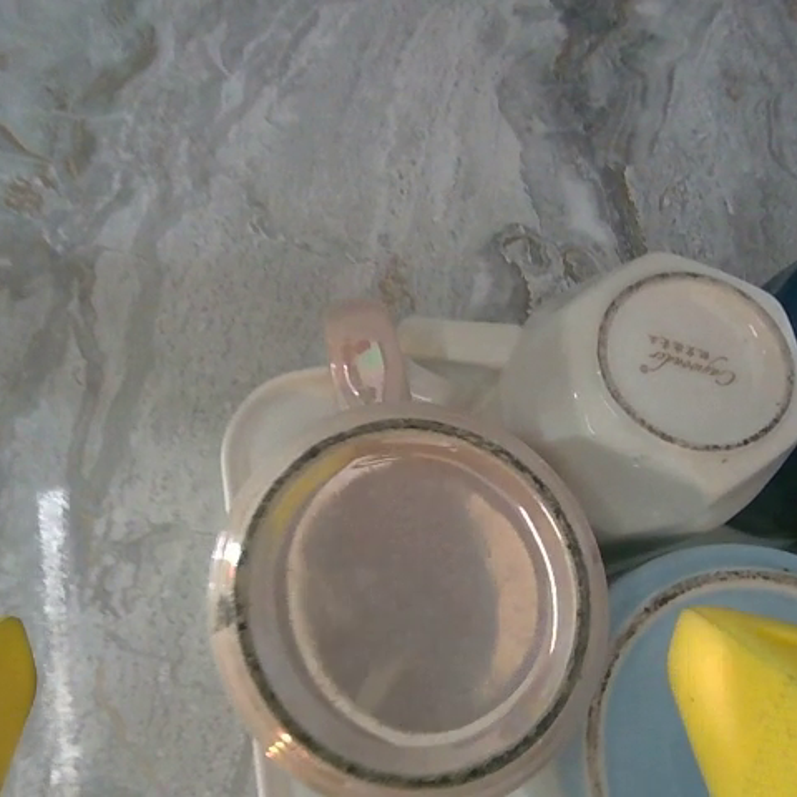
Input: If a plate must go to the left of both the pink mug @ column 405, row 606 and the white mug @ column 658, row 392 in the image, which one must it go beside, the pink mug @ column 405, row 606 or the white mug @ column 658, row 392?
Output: the pink mug
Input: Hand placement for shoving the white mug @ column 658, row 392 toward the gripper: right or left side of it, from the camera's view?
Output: right
